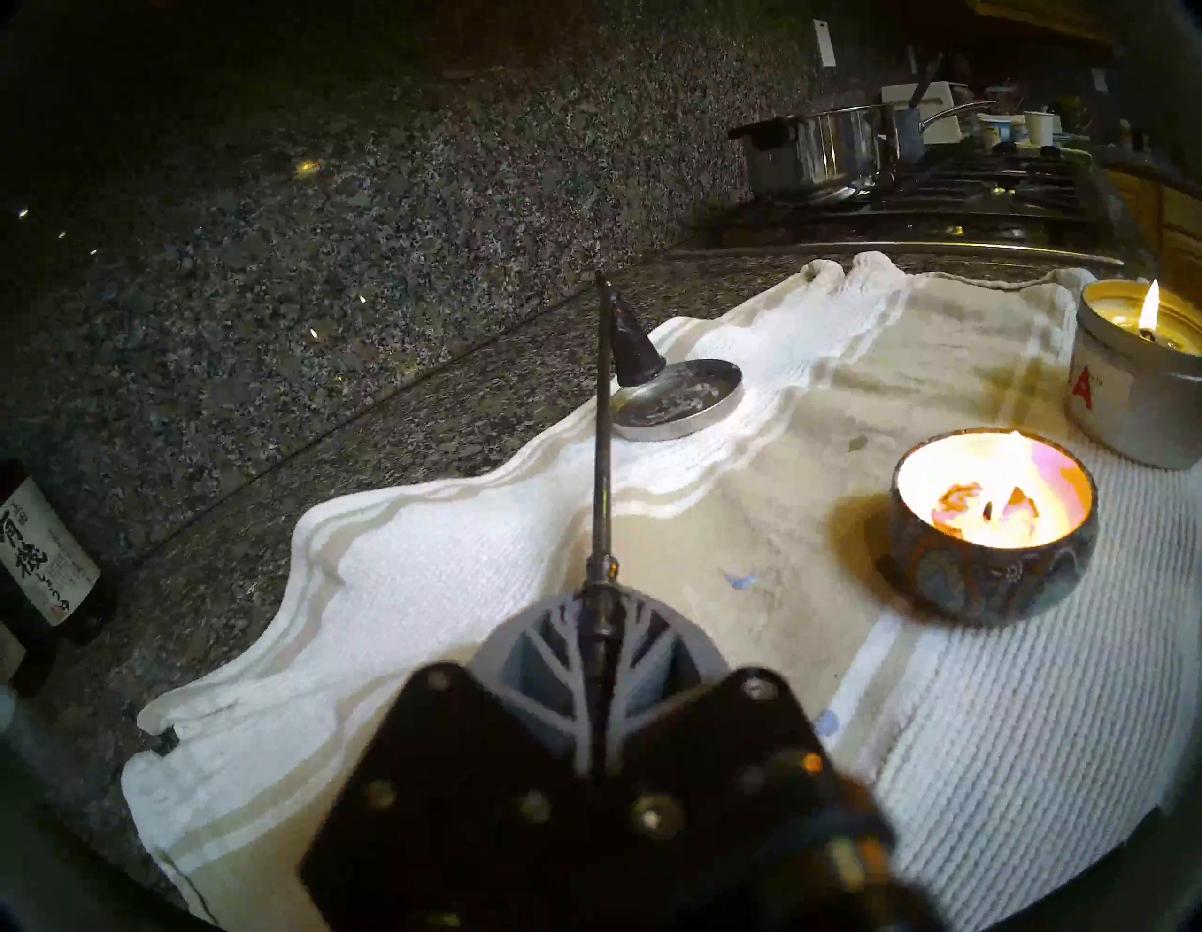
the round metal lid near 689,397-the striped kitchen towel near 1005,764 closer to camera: the striped kitchen towel
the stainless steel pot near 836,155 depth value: 480 mm
